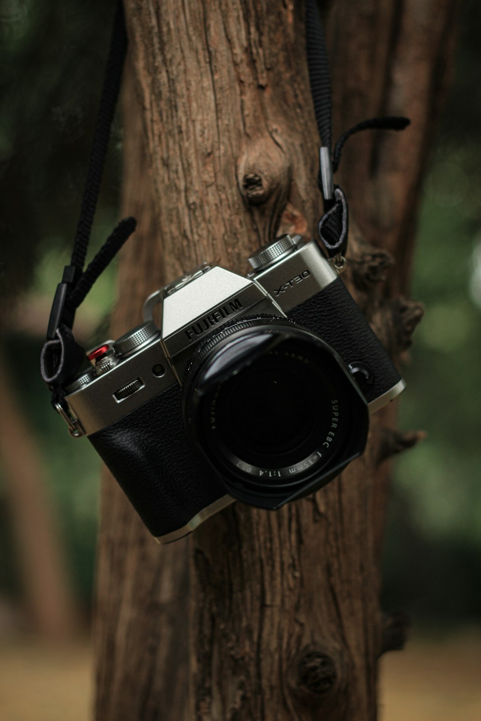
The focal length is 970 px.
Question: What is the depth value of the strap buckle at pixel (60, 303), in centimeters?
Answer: The strap buckle at pixel (60, 303) sits about 39.4 cm away.

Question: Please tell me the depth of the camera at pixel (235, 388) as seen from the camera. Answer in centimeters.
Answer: Roughly 34.9 cm.

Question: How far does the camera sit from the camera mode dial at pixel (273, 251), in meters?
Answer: Close to 0.372 m.

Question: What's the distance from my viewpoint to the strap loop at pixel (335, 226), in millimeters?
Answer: Roughly 384 mm.

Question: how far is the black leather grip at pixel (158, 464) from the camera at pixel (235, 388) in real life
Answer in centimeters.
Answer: Roughly 5.5 cm in a straight line.

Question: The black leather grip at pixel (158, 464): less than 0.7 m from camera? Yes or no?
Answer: yes

